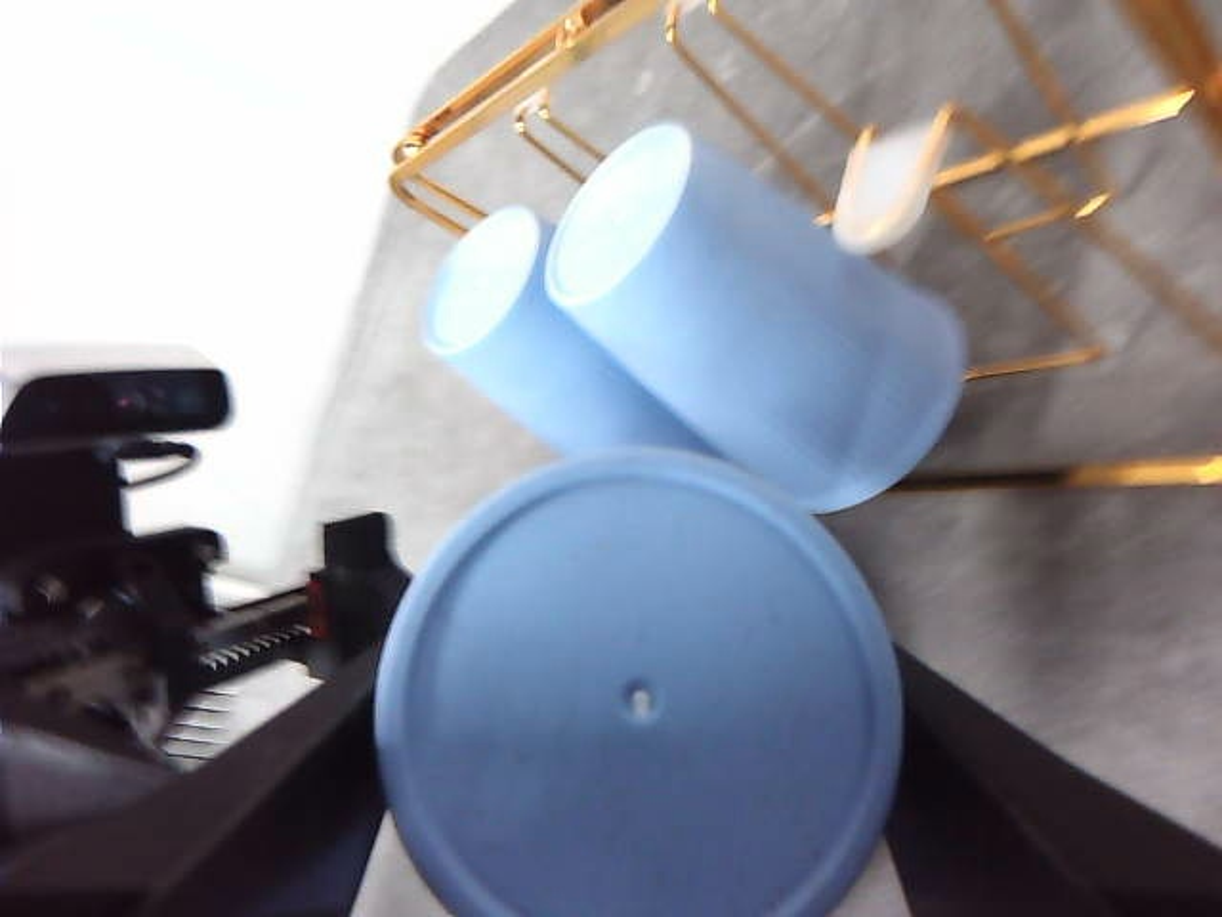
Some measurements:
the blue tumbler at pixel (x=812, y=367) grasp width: 6.5 cm
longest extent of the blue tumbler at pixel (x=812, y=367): 12.5 cm
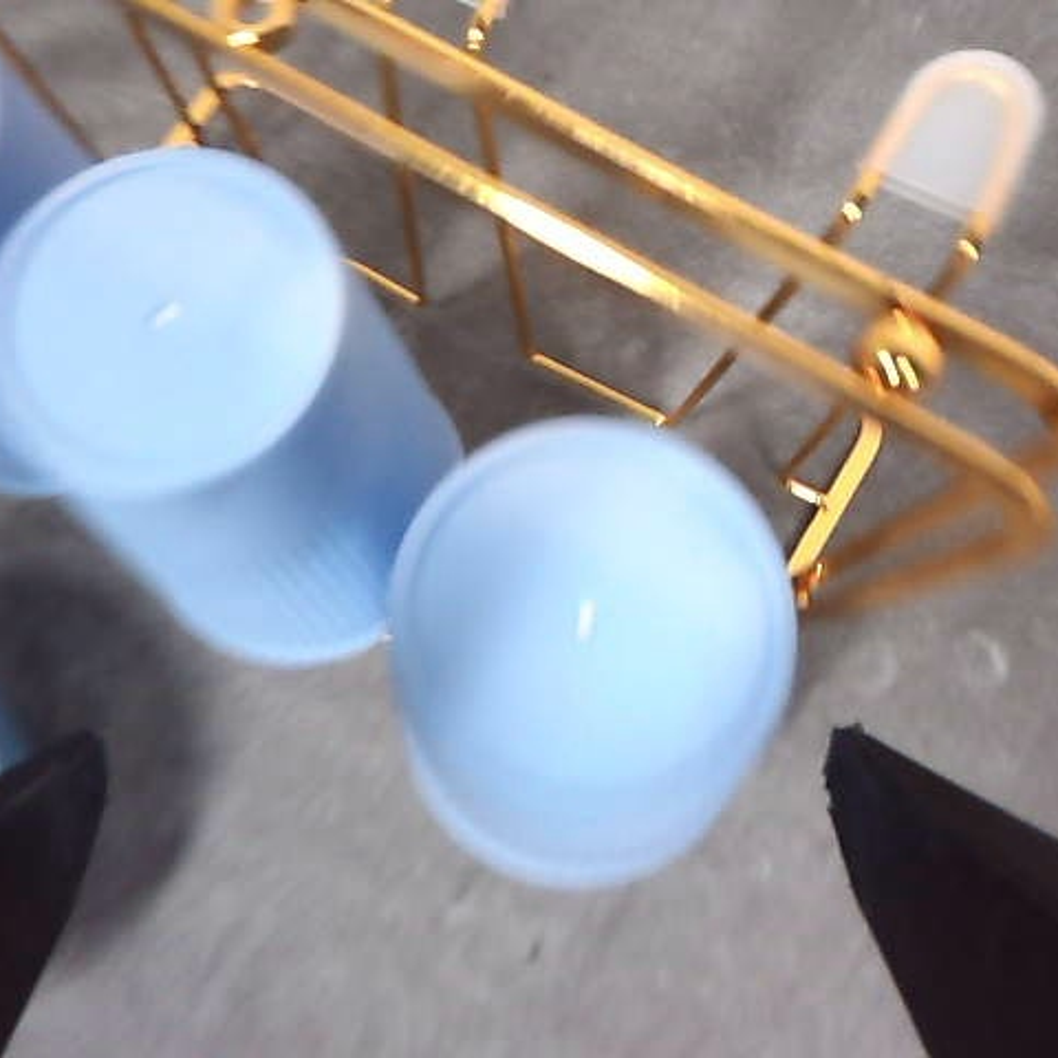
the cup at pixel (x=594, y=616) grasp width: 5.5 cm
